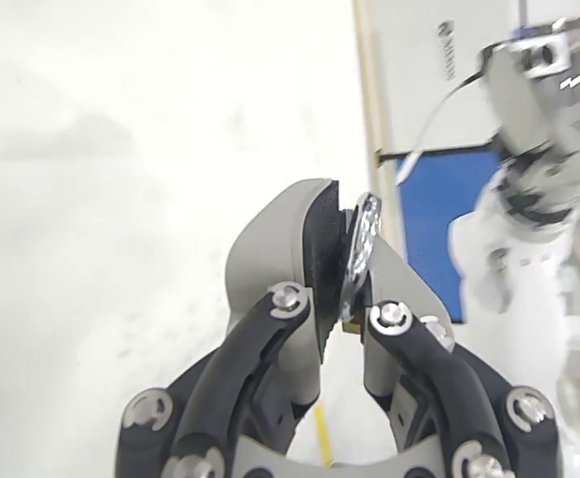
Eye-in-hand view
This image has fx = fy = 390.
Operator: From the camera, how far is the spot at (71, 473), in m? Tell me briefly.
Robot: The spot at (71, 473) sits 0.194 metres from the camera.
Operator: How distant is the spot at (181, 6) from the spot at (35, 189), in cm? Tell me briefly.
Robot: As the crow flies, the spot at (35, 189) to the spot at (181, 6) is 14.8 centimetres.
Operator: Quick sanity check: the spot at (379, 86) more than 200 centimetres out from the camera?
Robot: Yes
